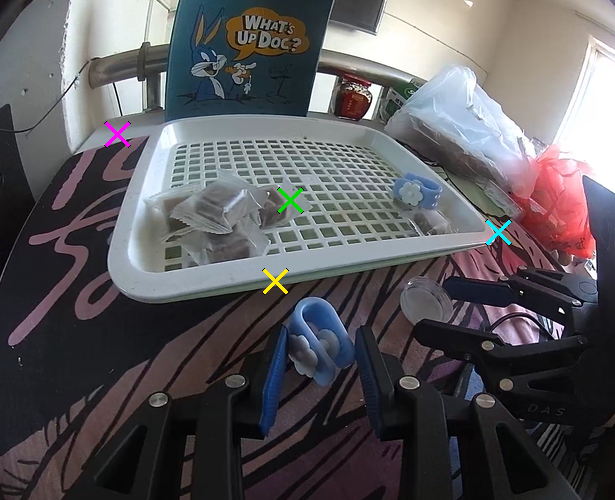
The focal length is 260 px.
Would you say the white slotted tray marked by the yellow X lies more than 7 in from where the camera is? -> No
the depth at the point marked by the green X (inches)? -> 7.4 in
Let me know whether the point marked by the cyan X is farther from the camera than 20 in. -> No
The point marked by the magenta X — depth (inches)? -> 12.0 in
